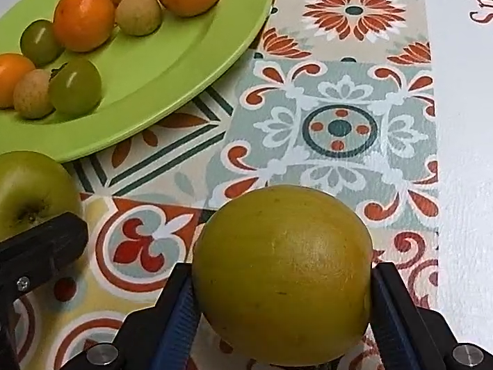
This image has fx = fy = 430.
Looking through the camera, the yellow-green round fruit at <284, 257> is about nine centimetres away.
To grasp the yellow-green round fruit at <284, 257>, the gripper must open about four centimetres.
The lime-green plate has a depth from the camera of twenty-two centimetres.
